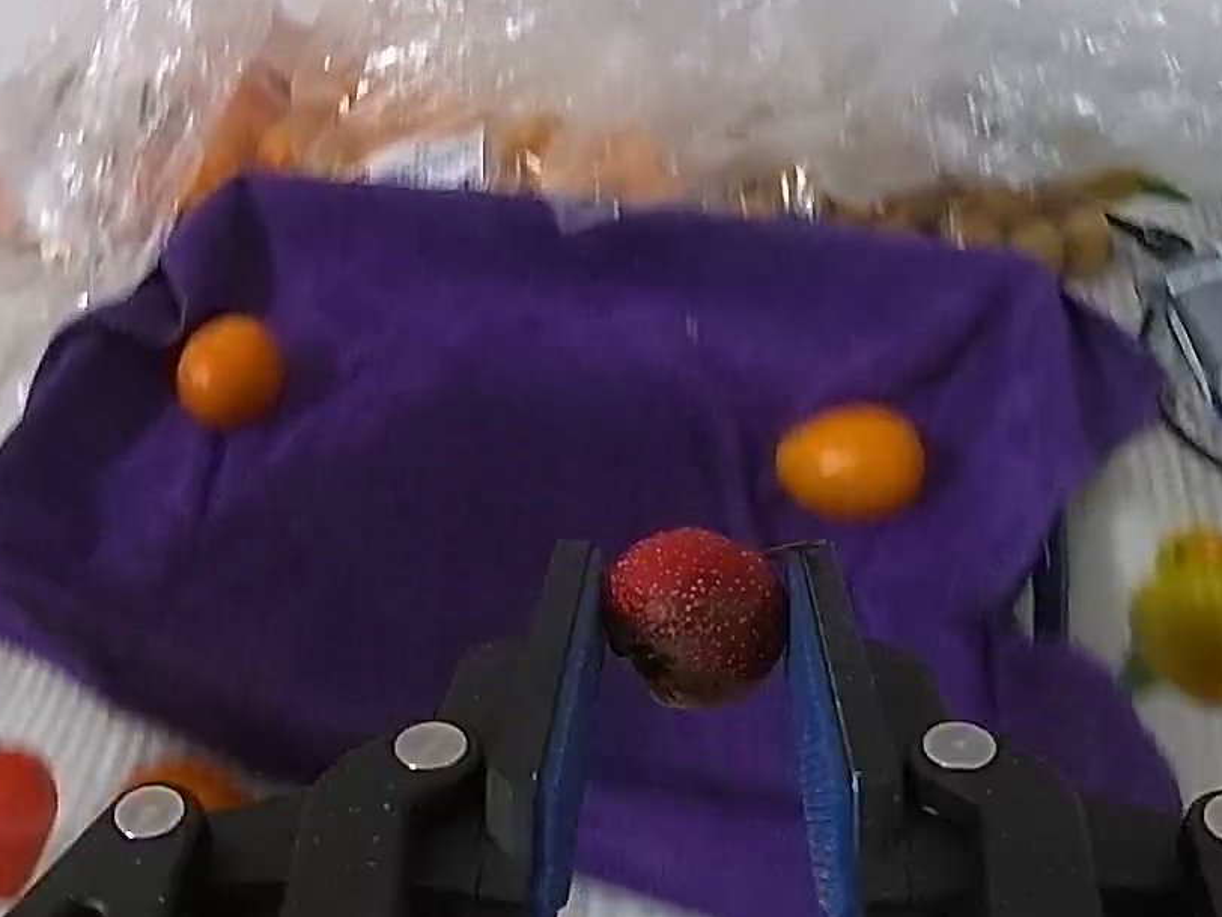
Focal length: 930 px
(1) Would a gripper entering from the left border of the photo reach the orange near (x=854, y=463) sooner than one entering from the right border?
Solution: no
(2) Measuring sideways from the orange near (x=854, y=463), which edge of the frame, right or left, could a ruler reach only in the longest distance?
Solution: left
